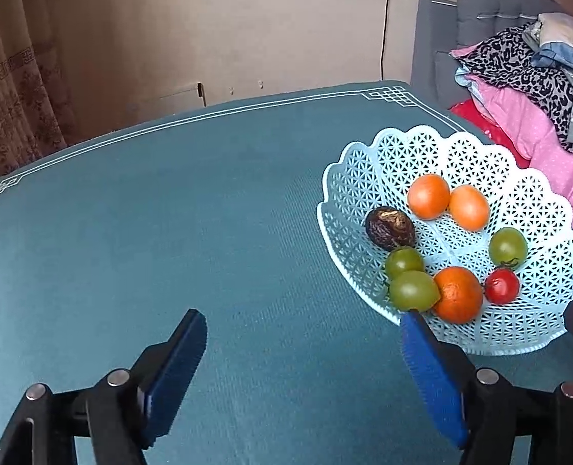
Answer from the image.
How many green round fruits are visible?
Three green fruits
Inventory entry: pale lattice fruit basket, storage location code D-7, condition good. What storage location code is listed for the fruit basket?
The listed storage location code is D-7.
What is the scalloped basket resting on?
The basket is resting on a teal surface with white lines near its edge.
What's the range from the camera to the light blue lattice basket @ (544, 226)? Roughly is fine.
The light blue lattice basket @ (544, 226) is at a depth of 20 centimetres.
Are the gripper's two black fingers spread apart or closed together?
The two fingers are spread apart.
